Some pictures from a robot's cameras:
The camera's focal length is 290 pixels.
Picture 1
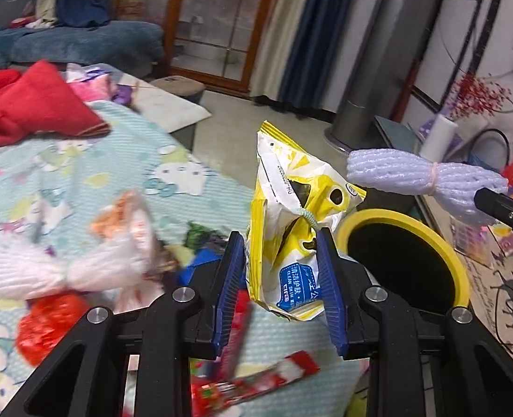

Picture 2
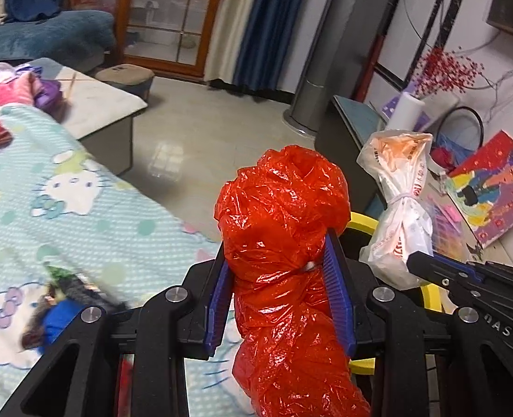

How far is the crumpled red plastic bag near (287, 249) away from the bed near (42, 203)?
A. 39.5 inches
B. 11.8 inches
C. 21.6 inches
B.
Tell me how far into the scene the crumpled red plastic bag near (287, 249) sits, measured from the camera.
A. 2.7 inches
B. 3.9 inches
B.
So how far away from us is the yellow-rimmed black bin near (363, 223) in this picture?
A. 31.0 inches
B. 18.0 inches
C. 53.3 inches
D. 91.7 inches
B.
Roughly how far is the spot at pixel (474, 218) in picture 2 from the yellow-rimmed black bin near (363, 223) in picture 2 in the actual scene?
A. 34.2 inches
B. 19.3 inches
B.
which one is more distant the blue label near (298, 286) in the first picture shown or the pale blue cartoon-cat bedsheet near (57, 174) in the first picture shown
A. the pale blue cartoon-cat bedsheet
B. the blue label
A.
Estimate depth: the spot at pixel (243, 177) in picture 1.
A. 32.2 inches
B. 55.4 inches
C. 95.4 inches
B.
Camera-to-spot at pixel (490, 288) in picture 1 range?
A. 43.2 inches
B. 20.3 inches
B.
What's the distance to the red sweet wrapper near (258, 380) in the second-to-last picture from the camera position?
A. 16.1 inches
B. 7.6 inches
B.
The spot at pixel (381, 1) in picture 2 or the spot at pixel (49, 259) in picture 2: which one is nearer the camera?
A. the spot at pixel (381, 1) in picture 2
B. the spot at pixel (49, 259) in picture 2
B.
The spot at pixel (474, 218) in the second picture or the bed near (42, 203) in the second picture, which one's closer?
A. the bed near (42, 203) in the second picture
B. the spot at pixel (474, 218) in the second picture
A.
